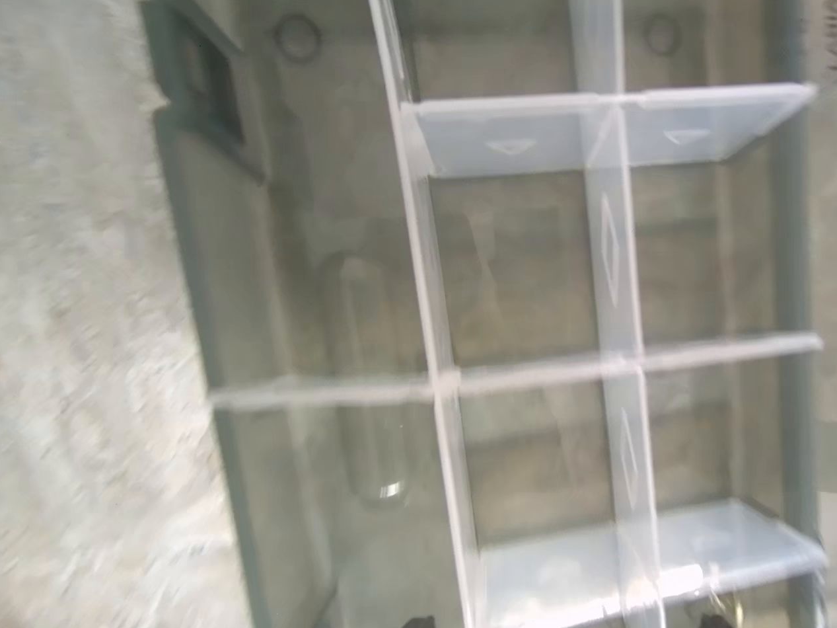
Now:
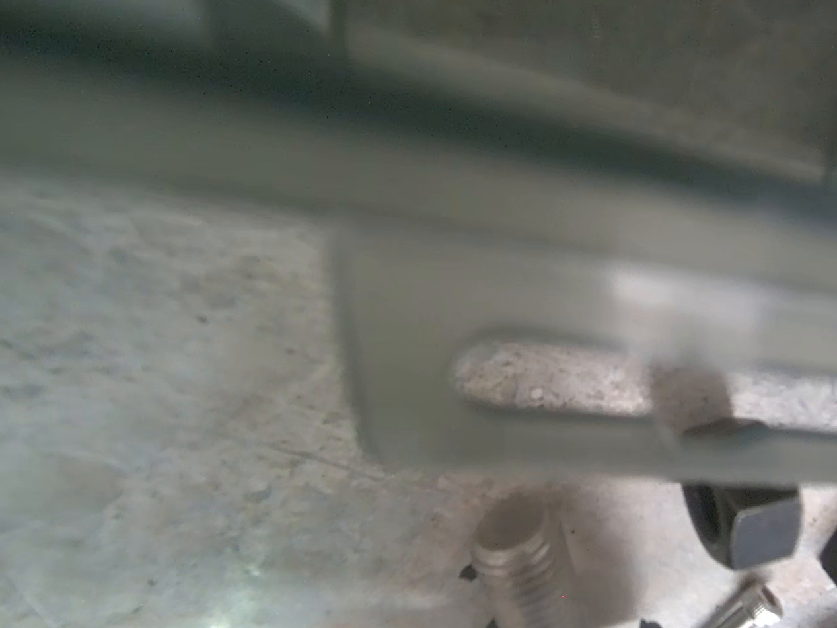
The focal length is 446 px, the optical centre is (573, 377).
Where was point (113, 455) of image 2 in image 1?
out of view
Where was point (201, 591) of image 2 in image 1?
out of view
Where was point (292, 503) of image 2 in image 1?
out of view
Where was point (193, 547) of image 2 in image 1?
out of view
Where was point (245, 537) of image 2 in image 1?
out of view
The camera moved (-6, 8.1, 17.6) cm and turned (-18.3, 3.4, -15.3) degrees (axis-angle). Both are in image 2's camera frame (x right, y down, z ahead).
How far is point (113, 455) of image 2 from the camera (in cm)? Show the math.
Same point in image 1: out of view, so can't triangulate
Depth by eye ≈ 6.5 cm
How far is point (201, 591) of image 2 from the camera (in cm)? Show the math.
Same point in image 1: out of view, so can't triangulate
Depth by eye ≈ 7.8 cm
